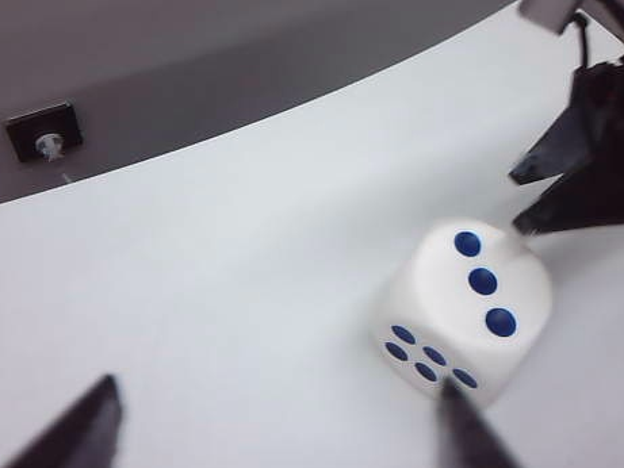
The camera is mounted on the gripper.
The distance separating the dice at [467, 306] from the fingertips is 0.249m.
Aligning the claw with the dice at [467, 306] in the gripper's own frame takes 0.077m to the right and 0.151m down.
